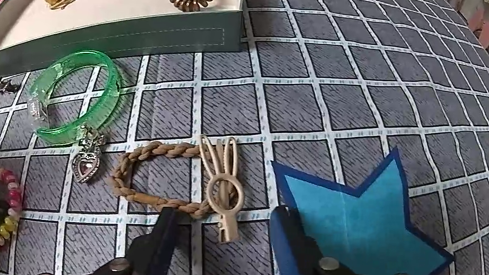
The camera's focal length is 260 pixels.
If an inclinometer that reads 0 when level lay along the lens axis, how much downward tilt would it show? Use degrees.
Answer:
60°.
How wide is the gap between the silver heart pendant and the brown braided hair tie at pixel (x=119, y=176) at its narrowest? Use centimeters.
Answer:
1.1 cm.
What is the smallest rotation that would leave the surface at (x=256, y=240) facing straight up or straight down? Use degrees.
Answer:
0°.
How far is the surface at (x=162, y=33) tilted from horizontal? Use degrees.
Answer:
90°.
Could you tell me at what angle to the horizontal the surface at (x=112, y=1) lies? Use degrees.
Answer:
0°.
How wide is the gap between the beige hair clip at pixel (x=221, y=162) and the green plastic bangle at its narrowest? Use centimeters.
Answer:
6.0 cm.
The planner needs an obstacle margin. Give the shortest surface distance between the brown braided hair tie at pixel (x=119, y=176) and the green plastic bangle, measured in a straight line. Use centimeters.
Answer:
2.8 cm.
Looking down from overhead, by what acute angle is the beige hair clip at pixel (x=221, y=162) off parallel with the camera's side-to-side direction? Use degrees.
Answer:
81°.
